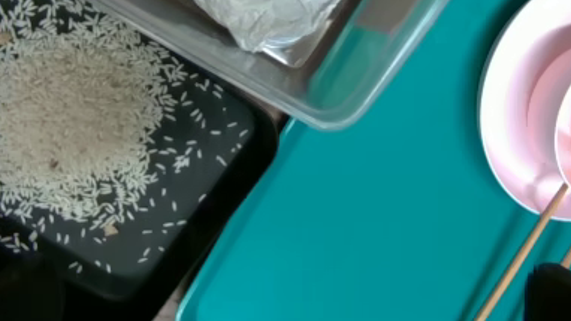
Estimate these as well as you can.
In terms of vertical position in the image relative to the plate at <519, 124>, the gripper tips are further down.
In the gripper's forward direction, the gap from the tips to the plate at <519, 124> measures 23.0 centimetres.
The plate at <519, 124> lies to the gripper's right.
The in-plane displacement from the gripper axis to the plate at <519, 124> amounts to 15.7 centimetres to the right and 8.6 centimetres down.
